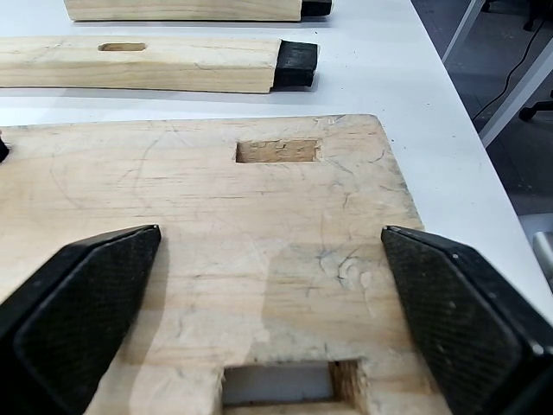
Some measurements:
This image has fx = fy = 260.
The point at <229, 318> sits 0.087 metres from the camera.
The picture puts the point at <186, 295> at a depth of 0.093 metres.
The distance between the camera and the point at <300, 309> comes out to 0.086 metres.
The estimated depth of the point at <274, 303> from the camera is 0.087 metres.
Between the point at <214, 293> and the point at <107, 391>, the one that comes first in depth is the point at <107, 391>.
